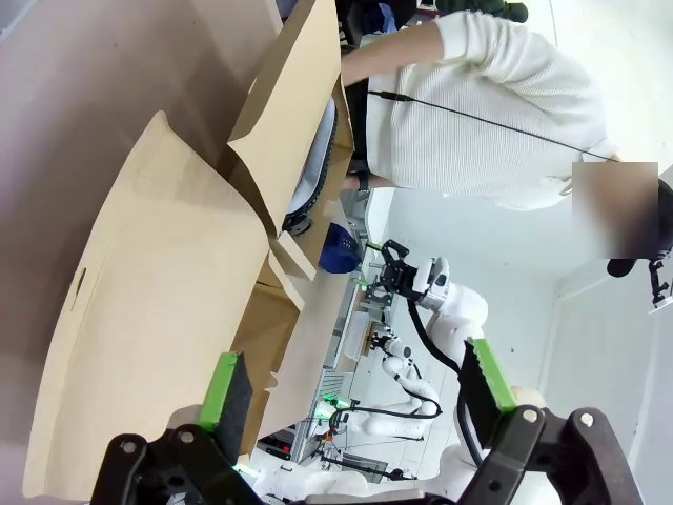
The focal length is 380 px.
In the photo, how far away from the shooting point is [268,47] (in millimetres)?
424

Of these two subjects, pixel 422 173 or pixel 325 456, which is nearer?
pixel 422 173

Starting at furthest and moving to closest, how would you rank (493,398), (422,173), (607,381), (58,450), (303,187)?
(607,381)
(422,173)
(303,187)
(58,450)
(493,398)

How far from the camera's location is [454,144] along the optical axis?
784mm

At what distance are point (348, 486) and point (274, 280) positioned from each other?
29.28 inches

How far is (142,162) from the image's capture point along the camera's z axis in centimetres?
20.1

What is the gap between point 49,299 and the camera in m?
0.219

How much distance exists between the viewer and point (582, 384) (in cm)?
260.8

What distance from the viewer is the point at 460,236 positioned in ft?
11.459

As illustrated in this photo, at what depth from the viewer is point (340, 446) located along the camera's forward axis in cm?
252.6

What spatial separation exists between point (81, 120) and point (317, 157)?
0.927ft

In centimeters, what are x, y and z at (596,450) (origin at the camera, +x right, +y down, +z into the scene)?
(6.5, 4.8, 7.0)

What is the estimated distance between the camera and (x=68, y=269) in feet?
0.768

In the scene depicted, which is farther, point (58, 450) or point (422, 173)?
point (422, 173)

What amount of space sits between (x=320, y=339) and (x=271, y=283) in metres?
0.608

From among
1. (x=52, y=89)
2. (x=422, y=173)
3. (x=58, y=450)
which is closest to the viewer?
(x=58, y=450)

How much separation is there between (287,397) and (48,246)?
752 millimetres

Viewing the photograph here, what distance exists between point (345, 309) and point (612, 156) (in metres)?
1.604

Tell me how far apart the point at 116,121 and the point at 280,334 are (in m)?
0.367

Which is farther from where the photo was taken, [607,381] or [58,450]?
[607,381]

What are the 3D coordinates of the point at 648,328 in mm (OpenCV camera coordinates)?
(2262, 512, 2067)

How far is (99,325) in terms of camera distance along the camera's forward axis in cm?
18.4

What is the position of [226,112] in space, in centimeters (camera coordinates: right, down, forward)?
(-12.0, -16.0, 38.5)
